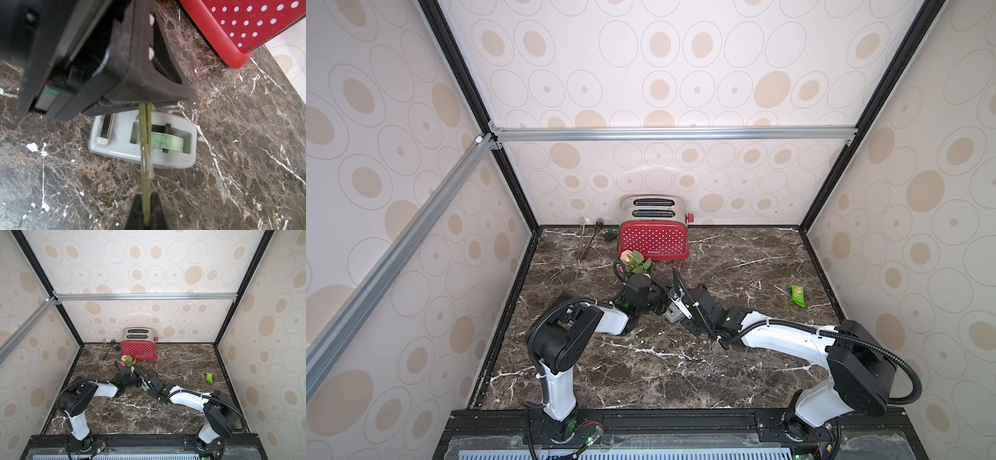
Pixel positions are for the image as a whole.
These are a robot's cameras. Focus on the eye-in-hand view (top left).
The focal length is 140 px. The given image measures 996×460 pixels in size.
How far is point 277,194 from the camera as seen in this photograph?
0.28m

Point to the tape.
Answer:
(119, 147)

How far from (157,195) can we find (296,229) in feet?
1.22

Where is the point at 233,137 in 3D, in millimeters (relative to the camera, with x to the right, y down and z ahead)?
(141, 37, 264)

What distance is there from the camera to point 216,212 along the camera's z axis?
0.22 m

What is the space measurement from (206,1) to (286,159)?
0.33 metres

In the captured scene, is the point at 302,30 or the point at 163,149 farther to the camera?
the point at 302,30

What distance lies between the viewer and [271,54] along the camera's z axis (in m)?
0.38

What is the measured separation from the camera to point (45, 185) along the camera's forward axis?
139 millimetres

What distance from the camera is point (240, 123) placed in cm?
28.0

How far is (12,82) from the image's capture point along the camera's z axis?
146 mm

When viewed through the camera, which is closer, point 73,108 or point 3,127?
point 73,108

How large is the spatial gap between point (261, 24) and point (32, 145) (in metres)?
0.33

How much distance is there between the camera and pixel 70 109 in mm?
72

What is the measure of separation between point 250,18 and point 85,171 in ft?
0.96

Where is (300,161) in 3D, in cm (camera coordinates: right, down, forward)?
(32.5, 9.6, 33.4)

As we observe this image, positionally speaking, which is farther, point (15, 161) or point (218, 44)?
point (218, 44)

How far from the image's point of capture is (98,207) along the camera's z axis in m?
0.15

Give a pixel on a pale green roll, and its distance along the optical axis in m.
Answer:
(166, 142), 0.142 m
